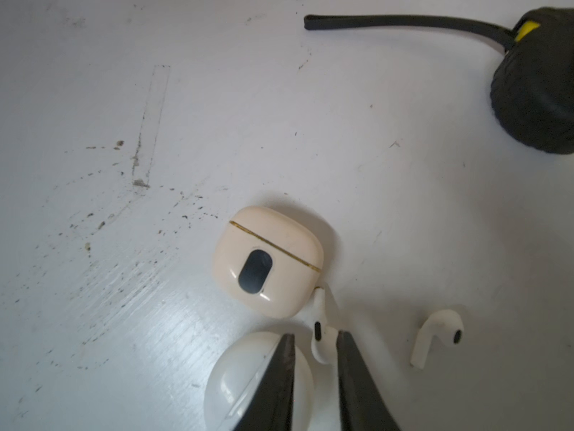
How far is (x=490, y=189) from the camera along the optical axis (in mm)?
126

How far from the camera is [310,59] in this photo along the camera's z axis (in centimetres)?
16.3

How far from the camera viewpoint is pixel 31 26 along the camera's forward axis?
20.9 cm

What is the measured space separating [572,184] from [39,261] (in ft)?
1.03

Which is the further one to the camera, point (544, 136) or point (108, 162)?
point (108, 162)

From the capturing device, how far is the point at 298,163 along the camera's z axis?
0.489 ft

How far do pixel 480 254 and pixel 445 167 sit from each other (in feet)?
0.16

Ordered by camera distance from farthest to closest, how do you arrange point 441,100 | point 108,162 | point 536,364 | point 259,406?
point 108,162 > point 441,100 > point 536,364 > point 259,406

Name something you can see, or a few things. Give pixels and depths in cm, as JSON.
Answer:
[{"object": "white earbud", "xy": [320, 320], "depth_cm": 12.2}]

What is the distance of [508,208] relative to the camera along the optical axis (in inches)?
4.82

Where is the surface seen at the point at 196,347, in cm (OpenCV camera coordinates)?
(-4.7, 6.5, 13.8)

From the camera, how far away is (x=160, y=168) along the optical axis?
16.4cm

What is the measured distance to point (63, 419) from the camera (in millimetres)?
142

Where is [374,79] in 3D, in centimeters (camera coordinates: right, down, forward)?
(5.8, -8.5, 15.2)

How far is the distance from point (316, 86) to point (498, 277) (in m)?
0.15

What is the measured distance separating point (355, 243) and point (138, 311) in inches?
4.97

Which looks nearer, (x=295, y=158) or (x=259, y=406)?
(x=259, y=406)

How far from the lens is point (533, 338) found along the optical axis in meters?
0.11
